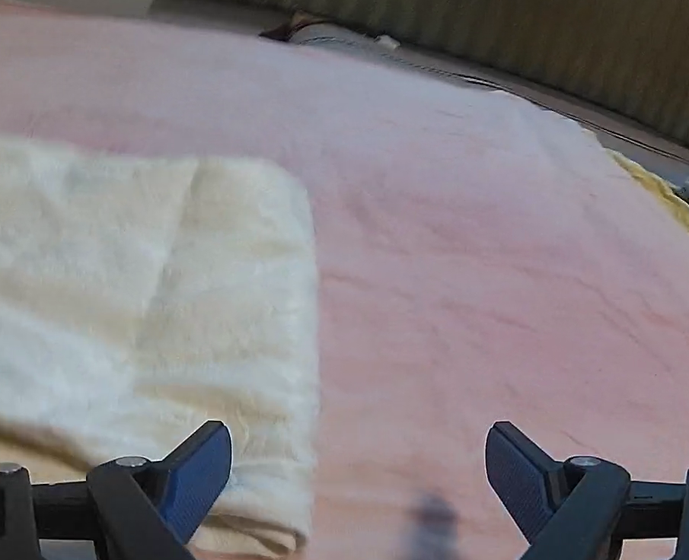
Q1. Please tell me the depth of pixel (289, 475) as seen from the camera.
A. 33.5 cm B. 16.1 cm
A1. B

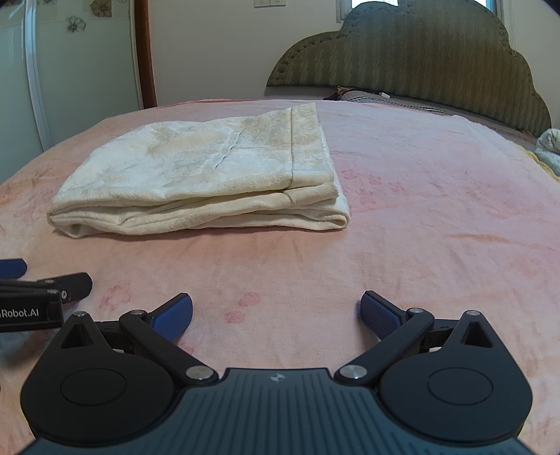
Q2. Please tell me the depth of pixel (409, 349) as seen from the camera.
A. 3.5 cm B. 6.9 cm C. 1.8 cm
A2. B

